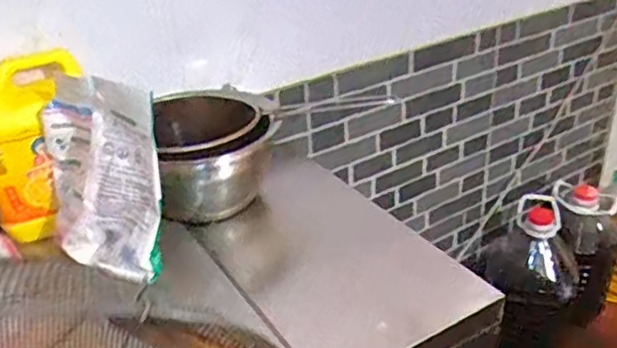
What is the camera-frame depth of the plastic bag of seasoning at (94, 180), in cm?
90.2
